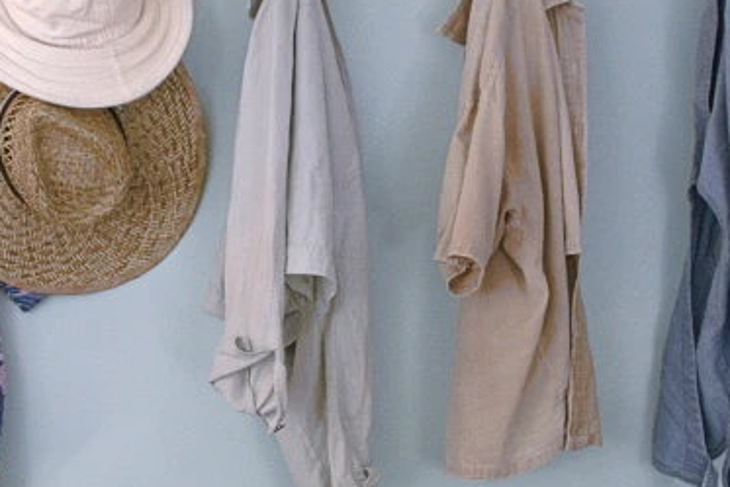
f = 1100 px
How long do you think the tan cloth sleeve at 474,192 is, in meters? 0.300 m.
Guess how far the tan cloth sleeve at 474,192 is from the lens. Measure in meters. 1.443 m.
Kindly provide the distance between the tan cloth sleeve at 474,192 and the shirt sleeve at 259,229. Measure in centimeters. 28.7 cm.
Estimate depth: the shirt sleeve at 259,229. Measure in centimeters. 145.3 cm.
